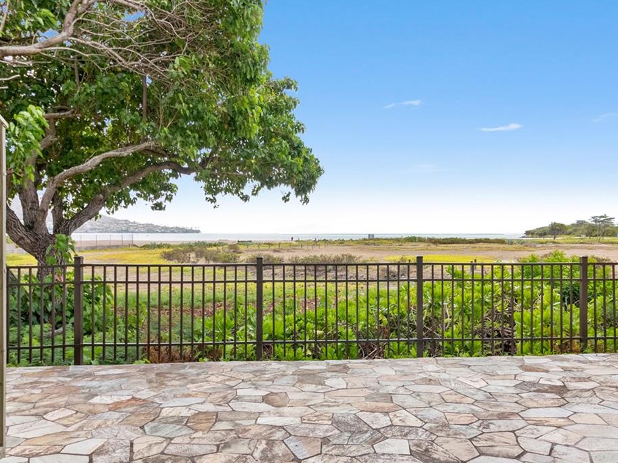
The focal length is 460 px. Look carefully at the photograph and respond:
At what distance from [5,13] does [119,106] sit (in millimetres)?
1759

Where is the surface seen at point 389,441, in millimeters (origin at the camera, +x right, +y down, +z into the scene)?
(557, 1413, 3028)

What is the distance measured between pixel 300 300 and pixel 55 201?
617cm

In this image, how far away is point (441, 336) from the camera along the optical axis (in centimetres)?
580

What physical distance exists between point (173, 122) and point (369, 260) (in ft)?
13.5

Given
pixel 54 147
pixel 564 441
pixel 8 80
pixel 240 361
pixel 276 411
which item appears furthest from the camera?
pixel 54 147

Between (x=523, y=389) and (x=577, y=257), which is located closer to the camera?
(x=523, y=389)

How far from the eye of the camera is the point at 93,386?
15.6 ft

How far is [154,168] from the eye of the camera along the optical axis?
9.21 metres

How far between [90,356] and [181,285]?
1499mm

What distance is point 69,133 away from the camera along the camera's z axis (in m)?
8.97

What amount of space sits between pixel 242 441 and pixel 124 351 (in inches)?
140

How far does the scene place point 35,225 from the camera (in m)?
8.43

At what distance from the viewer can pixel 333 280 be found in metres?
5.85

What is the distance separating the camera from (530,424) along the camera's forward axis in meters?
3.17

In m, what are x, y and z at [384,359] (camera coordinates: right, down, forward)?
(0.92, 1.51, 5.31)

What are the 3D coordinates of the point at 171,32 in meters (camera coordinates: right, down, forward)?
(-1.95, -2.94, 7.11)

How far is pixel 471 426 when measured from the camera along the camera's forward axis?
127 inches

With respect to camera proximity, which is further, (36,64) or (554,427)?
(36,64)

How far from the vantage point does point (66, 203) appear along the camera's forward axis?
9778 millimetres

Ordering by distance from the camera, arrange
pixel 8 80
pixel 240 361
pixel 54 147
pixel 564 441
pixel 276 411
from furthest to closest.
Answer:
pixel 54 147
pixel 8 80
pixel 240 361
pixel 276 411
pixel 564 441

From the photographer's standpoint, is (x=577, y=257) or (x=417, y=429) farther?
(x=577, y=257)

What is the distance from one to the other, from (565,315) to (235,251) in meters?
11.9
